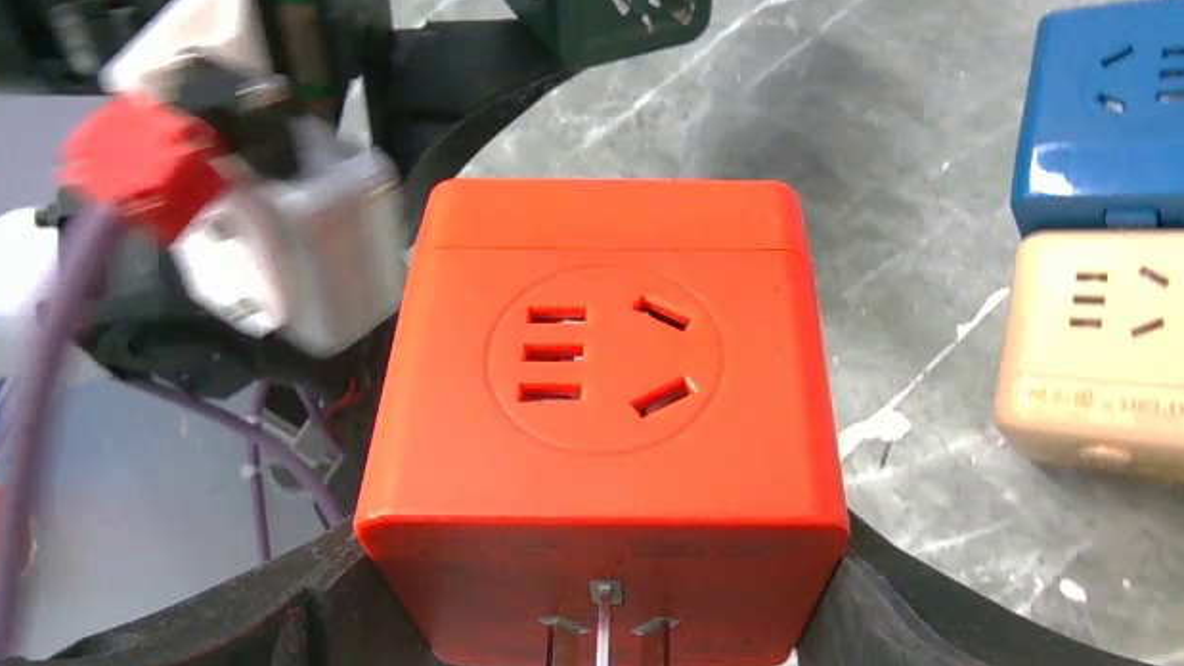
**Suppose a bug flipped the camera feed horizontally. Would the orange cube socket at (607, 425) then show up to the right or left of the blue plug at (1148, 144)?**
Right

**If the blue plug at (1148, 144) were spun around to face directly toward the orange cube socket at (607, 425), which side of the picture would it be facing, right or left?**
Left

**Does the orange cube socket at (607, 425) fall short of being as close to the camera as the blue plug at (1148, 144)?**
No

